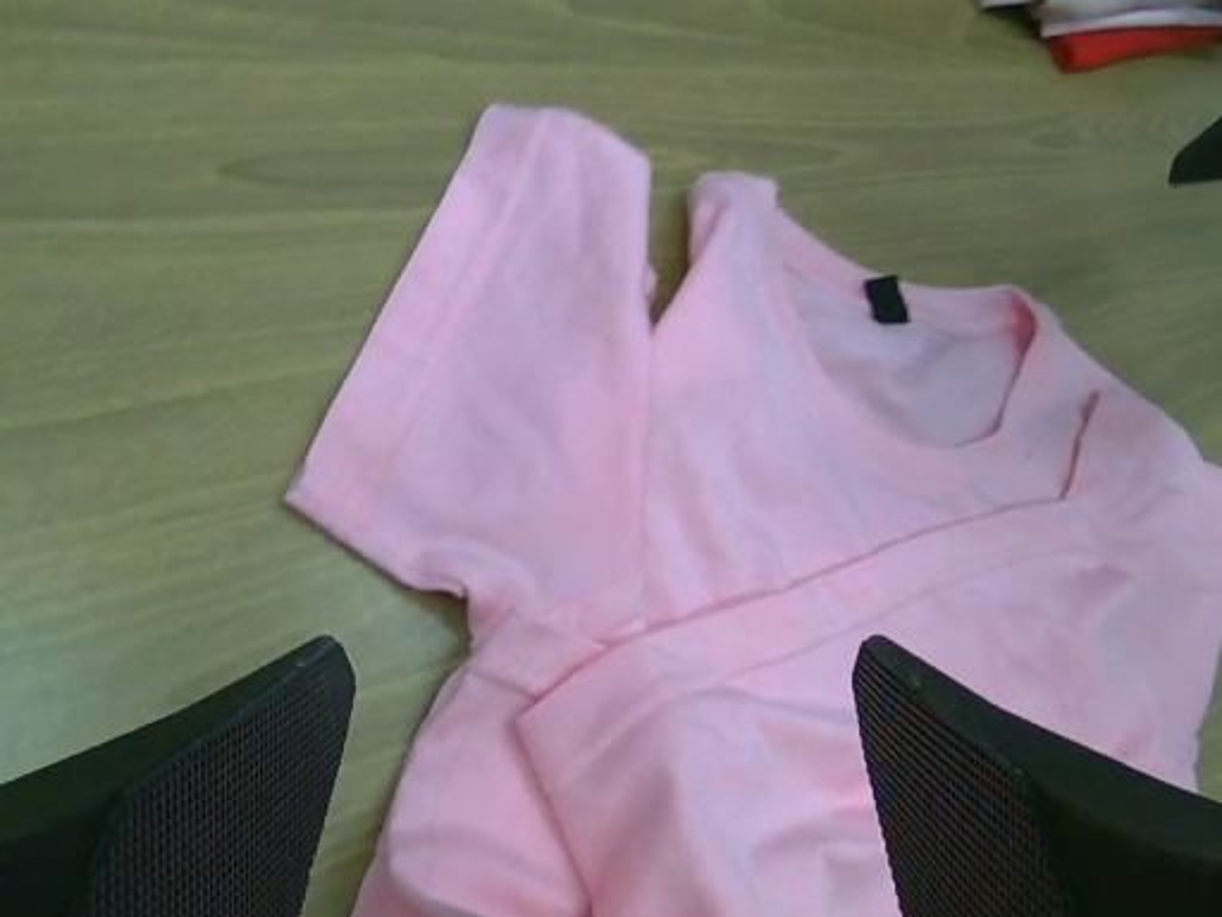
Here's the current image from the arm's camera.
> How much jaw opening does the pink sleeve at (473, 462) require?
8.9 cm
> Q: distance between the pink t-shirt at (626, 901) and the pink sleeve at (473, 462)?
13.6 cm
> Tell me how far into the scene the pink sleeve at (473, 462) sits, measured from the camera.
28.6 cm
